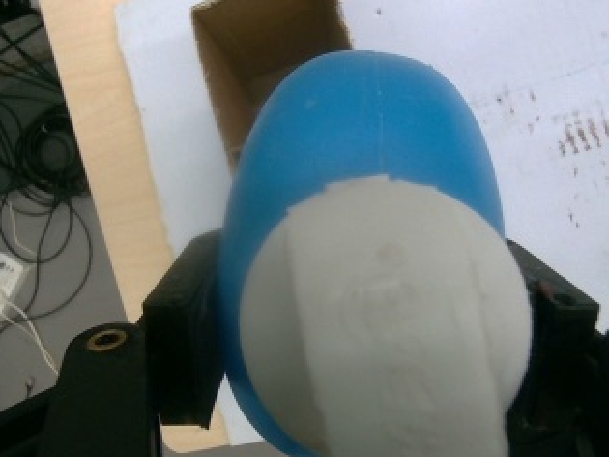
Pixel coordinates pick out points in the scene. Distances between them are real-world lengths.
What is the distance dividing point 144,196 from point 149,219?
0.026 meters

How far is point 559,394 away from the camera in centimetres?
7.4

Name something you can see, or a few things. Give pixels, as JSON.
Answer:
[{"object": "bottle", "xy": [362, 192]}]

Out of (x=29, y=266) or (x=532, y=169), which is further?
(x=29, y=266)

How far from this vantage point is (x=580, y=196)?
1.358 feet

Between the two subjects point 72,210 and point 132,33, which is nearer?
point 132,33

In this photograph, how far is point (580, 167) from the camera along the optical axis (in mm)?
412

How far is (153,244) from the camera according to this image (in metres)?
0.462

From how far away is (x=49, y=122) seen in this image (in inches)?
43.18

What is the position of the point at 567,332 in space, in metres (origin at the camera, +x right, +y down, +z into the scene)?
(0.045, 0.018, 0.071)

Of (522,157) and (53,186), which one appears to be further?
(53,186)

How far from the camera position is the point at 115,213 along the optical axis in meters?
0.467

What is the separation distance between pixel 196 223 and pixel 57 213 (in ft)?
2.754

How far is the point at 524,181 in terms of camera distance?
0.418 m

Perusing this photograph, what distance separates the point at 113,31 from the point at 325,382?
1.705 feet

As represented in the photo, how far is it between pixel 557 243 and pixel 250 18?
1.173 ft

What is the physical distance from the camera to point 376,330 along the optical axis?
2.04 inches

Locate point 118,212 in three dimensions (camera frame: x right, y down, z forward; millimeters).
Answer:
(-207, -18, 466)
